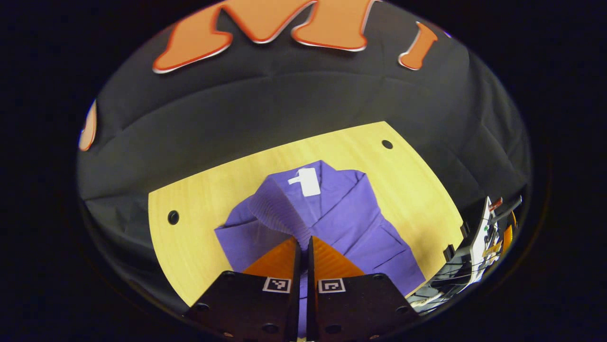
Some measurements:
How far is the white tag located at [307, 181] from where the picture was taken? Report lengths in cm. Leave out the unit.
45.6
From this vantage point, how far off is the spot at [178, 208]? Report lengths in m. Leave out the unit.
0.367
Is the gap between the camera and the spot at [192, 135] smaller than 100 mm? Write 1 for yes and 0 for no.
0
